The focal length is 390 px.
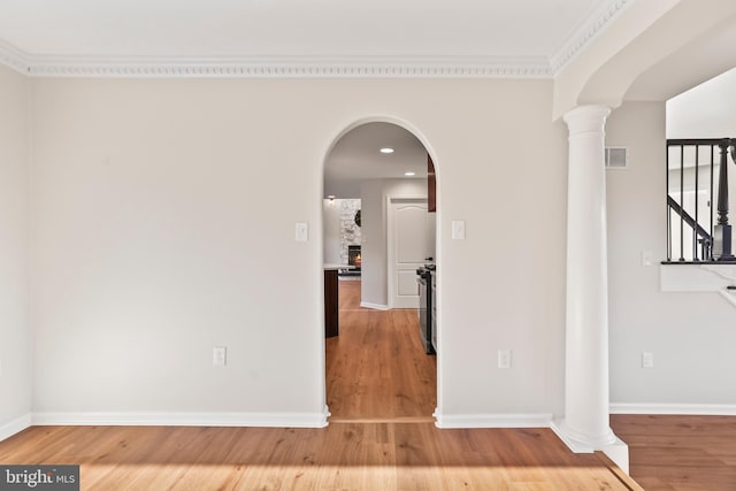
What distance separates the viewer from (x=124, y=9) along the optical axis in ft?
6.97

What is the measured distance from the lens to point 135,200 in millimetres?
2732

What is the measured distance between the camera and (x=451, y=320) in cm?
273

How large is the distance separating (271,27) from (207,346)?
6.94 feet

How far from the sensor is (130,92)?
2719mm

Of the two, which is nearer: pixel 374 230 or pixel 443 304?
pixel 443 304

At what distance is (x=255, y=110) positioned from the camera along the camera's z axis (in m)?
2.72

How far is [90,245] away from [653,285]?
13.6 ft

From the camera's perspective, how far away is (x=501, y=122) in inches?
107

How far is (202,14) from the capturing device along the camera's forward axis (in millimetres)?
2166

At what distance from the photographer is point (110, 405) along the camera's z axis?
2736 millimetres

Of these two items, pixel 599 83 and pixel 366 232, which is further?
pixel 366 232

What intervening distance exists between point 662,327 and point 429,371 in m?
1.95

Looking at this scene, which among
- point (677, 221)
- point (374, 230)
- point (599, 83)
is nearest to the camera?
point (599, 83)

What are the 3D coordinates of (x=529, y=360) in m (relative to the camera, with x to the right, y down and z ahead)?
(1.13, 0.80, 2.73)

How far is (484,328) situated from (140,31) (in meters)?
2.89

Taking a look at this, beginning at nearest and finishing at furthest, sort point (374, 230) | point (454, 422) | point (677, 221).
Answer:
point (454, 422)
point (677, 221)
point (374, 230)

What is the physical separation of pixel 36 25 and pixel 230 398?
258 cm

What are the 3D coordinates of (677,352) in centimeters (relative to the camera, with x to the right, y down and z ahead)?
(238, 82, 301)

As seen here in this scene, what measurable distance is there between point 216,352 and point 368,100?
2.05 m

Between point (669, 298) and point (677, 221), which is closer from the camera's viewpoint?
point (669, 298)

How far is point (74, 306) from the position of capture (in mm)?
2738

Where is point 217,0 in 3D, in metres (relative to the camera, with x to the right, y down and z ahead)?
(-0.78, -1.28, 2.04)
